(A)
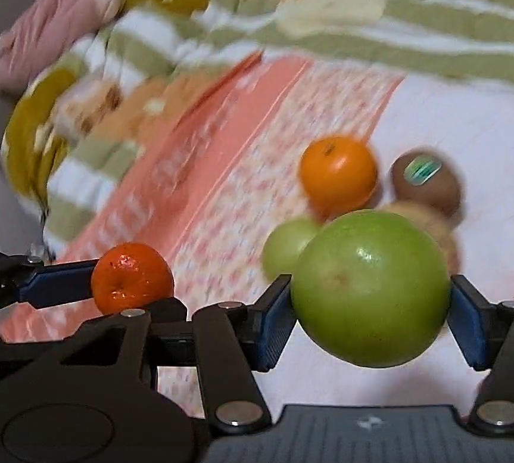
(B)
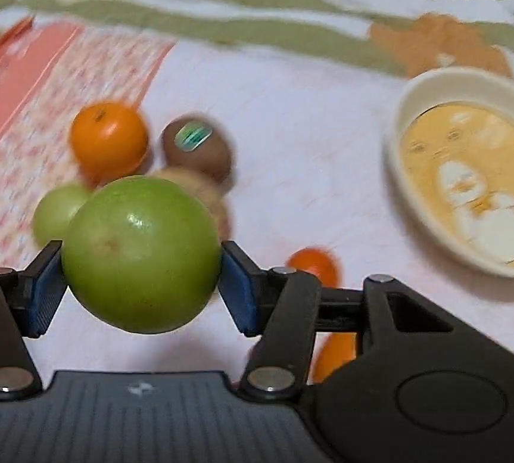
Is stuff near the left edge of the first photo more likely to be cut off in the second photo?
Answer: yes
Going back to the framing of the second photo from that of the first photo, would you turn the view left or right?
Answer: right
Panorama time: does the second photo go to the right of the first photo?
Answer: yes
